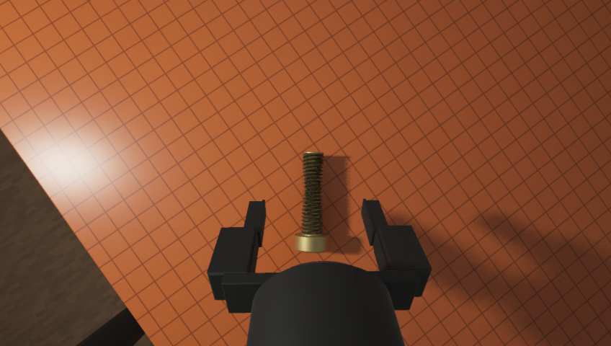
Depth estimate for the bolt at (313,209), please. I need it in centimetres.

~24.2 cm

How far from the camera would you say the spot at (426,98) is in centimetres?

~27.9 cm

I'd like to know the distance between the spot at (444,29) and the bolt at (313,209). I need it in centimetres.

~22.3 cm

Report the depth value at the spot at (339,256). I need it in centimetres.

~26.4 cm

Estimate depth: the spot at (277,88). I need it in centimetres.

~26.8 cm

